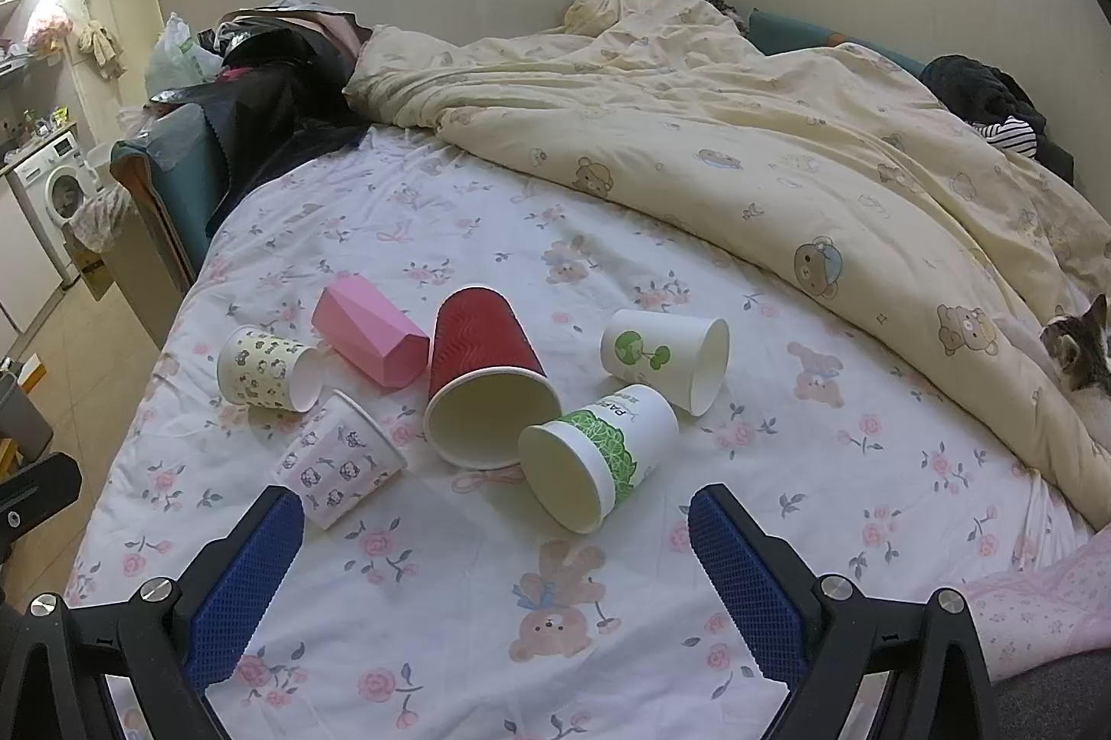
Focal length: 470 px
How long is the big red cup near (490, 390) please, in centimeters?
Around 12.4 centimeters.
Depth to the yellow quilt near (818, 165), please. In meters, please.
Around 0.443 meters.
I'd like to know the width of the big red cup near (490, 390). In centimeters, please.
Around 7.3 centimeters.
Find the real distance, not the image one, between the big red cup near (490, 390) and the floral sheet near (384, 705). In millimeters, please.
Around 194 millimeters.
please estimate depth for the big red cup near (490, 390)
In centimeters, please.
Around 27.7 centimeters.
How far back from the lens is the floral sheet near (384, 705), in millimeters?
Around 198 millimeters.
